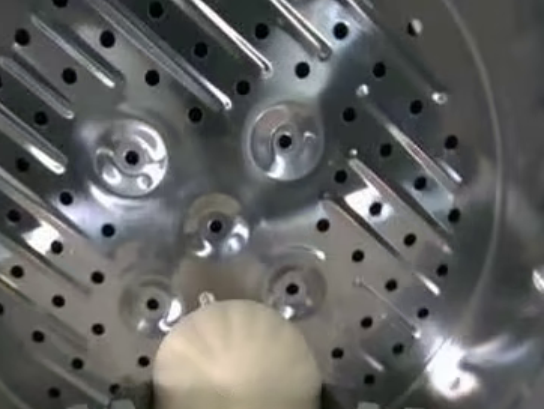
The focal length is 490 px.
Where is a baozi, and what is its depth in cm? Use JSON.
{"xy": [233, 367], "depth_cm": 23.0}
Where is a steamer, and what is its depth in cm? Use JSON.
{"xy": [72, 194], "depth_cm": 23.3}
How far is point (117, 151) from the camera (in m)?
0.23
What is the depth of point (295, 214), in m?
0.24
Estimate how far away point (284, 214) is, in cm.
24.0
